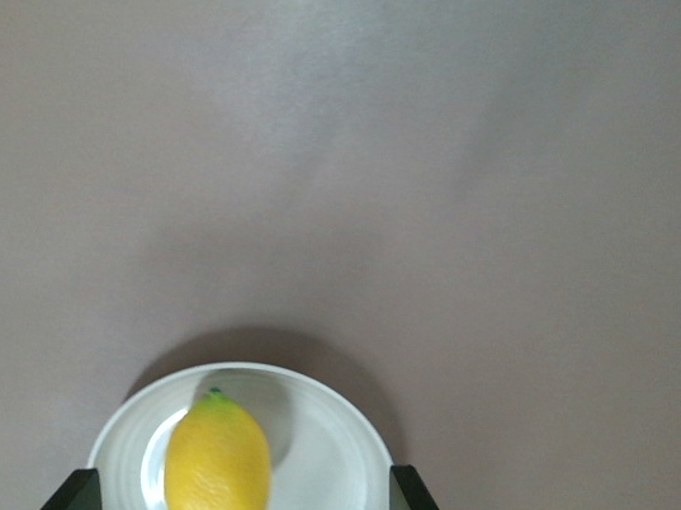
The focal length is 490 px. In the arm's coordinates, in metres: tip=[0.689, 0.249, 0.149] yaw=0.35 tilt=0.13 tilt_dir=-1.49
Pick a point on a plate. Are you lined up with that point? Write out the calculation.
Plate: at (340, 501)
Spot straight below the gripper: (266, 334)
Offset right in the image ~ 0.047 m
Offset up in the image ~ -0.112 m
Image right, in the arm's axes = (cos(yaw), sin(yaw)) = (cos(0.35), sin(0.35)) = (0.939, 0.343)
Image up, in the arm's axes = (-sin(yaw), cos(yaw)) = (-0.343, 0.939)
Move = offset right * image right + offset up * image up = 0.047 * (0.939, 0.343) + (-0.112) * (-0.343, 0.939) = (0.083, -0.089) m
Target = tip + move = (0.689, 0.249) + (0.083, -0.089) = (0.772, 0.160) m
Distance to move = sqrt(0.083**2 + (-0.089)**2) = 0.122 m
Lined up (within 0.02 m)? 0.122 >= 0.02, so no
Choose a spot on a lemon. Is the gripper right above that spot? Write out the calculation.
Lemon: at (217, 467)
Spot straight below the gripper: (266, 334)
Offset right in the image ~ -0.025 m
Offset up in the image ~ -0.056 m
Image right, in the arm's axes = (cos(yaw), sin(yaw)) = (cos(0.35), sin(0.35)) = (0.939, 0.343)
Image up, in the arm's axes = (-sin(yaw), cos(yaw)) = (-0.343, 0.939)
Move = offset right * image right + offset up * image up = -0.025 * (0.939, 0.343) + (-0.056) * (-0.343, 0.939) = (-0.004, -0.061) m
Target = tip + move = (0.689, 0.249) + (-0.004, -0.061) = (0.685, 0.188) m
Distance to move = sqrt((-0.004)**2 + (-0.061)**2) = 0.061 m
Lined up (within 0.02 m)? 0.061 >= 0.02, so no
